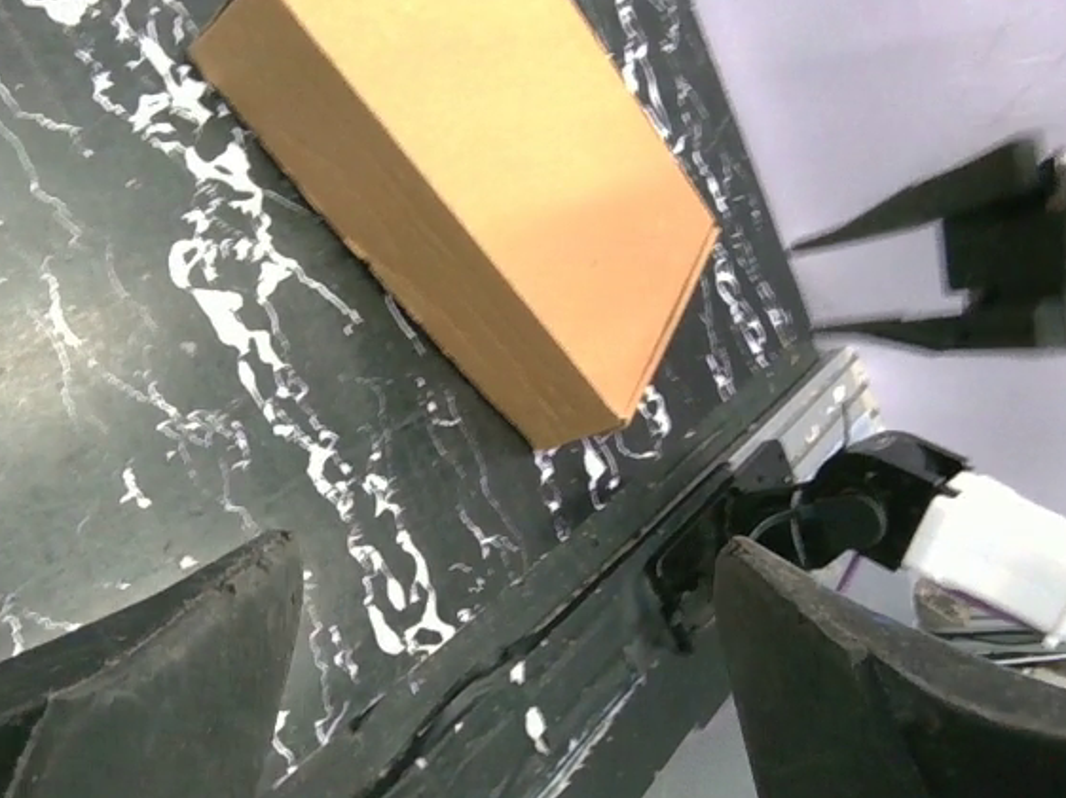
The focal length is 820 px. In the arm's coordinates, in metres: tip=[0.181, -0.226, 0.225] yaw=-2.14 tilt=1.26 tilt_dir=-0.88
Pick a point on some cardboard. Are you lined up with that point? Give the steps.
Cardboard: at (435, 103)
Going straight down, the gripper lands at: (106, 609)
Error right in the picture ≈ 0.089 m
Error up in the picture ≈ 0.225 m
Picture right, in the arm's axes = (cos(yaw), sin(yaw)) = (cos(-2.14), sin(-2.14)) = (-0.539, -0.842)
Picture up, in the arm's axes = (-sin(yaw), cos(yaw)) = (0.842, -0.539)
Move = error right * picture right + error up * picture up = 0.089 * (-0.539, -0.842) + 0.225 * (0.842, -0.539) = (0.141, -0.196) m
Goal = tip + move = (0.181, -0.226) + (0.141, -0.196) = (0.322, -0.422) m
Distance to move = sqrt(0.141^2 + (-0.196)^2) = 0.241 m
Lined up (within 0.02 m)? 0.241 >= 0.02, so no
